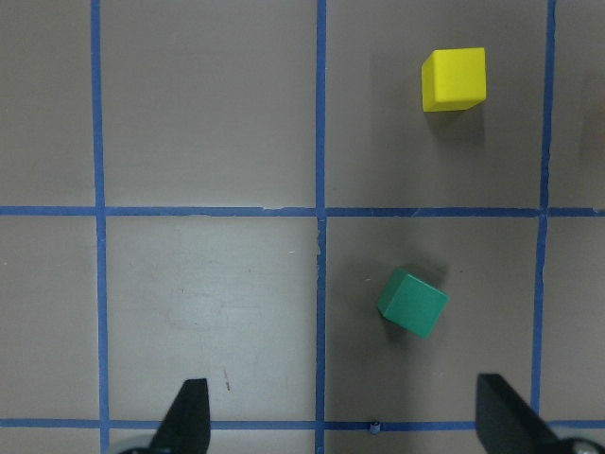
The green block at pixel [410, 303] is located 28.4 cm from the end effector's fingertips.
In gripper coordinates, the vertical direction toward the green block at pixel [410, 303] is down.
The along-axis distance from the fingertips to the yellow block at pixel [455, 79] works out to 27.9 cm.
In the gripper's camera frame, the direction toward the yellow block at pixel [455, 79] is up.
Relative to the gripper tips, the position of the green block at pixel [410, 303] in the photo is higher.
